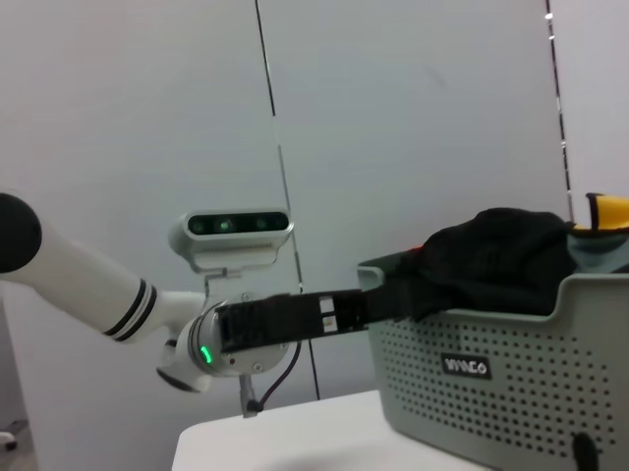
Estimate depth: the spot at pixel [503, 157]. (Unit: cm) approximately 87.2cm
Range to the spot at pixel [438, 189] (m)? approximately 0.861m
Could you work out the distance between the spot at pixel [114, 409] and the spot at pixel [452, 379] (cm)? approximately 48.4cm
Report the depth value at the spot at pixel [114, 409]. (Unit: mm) approximately 817mm
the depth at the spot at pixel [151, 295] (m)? approximately 0.531m
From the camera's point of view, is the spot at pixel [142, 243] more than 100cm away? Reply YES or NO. NO
